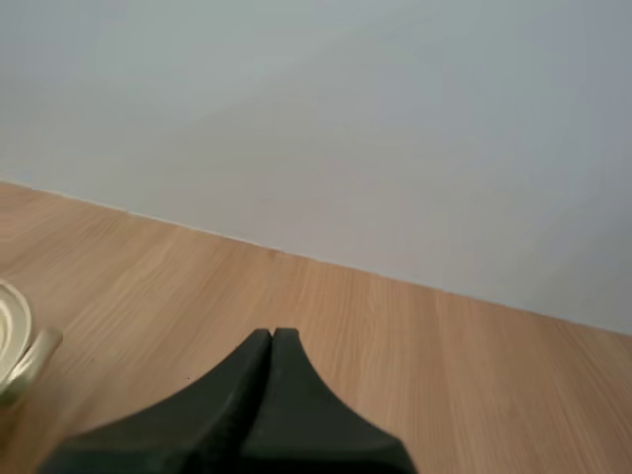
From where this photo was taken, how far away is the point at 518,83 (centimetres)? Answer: 37.0 cm.
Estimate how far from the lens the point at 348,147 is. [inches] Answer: 16.8 in.
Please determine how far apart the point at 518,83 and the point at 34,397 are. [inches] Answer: 19.5 in.
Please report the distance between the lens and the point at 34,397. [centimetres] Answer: 27.9 cm.
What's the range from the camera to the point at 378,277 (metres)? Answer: 0.492 m.
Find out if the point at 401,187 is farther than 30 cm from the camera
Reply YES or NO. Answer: YES.
